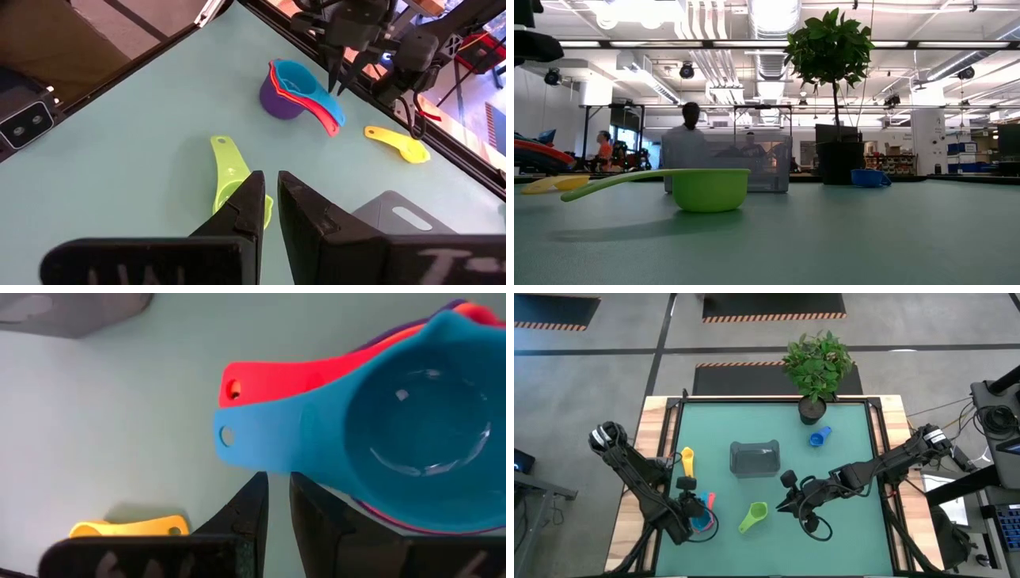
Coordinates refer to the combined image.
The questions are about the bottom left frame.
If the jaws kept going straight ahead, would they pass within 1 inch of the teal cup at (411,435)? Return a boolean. False
